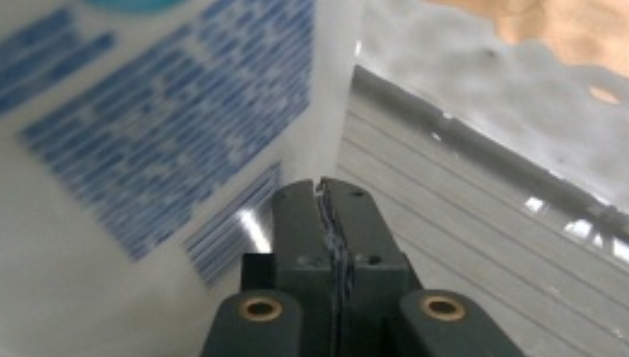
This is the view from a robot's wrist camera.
Prompt: Estimate depth: the point at <408, 189>.
Response: 7.0 inches

Prompt: What is the depth value of the point at <456, 114>?
Response: 7.4 inches

Prompt: Which of the point at <408, 346> and the point at <418, 264> is at the greater distance from the camera?
Response: The point at <418, 264>

Prompt: The point at <413, 305> or the point at <427, 271>, farther from camera?
Response: The point at <427, 271>

